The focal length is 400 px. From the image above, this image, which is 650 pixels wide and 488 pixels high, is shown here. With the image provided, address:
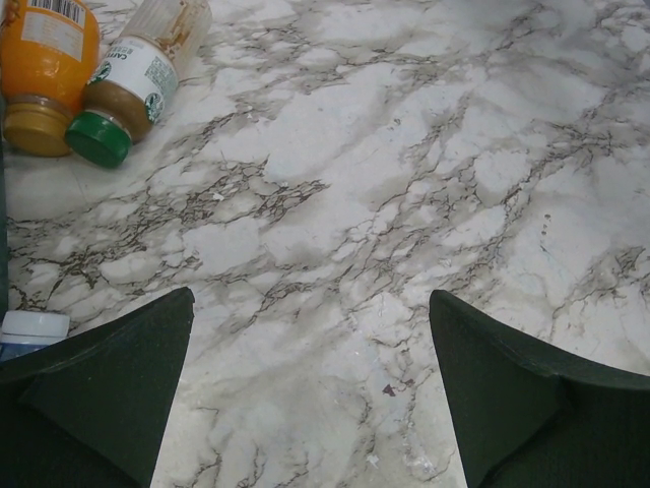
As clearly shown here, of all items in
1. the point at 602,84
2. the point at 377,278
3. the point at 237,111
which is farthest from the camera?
the point at 602,84

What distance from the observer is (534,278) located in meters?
0.342

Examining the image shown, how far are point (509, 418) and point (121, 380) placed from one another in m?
0.091

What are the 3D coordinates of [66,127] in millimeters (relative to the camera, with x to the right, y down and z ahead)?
(-189, -88, 285)

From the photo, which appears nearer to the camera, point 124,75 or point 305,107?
point 124,75

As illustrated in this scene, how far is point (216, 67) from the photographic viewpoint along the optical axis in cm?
36.8

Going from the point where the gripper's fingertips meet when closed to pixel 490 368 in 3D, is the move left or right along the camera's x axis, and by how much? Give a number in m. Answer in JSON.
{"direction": "right", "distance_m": 0.045}

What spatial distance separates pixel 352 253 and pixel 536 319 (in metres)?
0.162

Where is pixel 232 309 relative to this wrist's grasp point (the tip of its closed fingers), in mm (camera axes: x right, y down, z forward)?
(-62, 25, 136)

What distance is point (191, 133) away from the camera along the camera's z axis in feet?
1.101

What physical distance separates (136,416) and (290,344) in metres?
0.181

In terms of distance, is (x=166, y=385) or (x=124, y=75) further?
(x=124, y=75)

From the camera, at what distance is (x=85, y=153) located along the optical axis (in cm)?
28.9

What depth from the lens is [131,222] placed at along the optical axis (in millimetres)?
297

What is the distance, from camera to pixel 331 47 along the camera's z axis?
1.327 ft

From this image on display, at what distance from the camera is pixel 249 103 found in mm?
359

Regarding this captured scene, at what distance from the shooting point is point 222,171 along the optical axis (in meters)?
0.327

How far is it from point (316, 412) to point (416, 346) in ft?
0.292

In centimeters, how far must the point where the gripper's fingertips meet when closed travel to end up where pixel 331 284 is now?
15.8

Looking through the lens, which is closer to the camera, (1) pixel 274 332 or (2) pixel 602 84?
(1) pixel 274 332

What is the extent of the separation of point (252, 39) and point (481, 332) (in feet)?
1.270

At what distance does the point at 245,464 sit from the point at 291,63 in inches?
13.59

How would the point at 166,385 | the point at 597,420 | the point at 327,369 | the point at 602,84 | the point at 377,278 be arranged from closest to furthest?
the point at 597,420 < the point at 166,385 < the point at 327,369 < the point at 377,278 < the point at 602,84

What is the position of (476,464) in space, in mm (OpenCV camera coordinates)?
(39, 56, 103)

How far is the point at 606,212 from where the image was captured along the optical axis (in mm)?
385

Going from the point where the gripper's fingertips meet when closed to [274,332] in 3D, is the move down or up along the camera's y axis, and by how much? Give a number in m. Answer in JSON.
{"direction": "down", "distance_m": 0.041}

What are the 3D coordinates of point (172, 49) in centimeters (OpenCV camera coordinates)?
(-12.4, -15.8, 31.3)
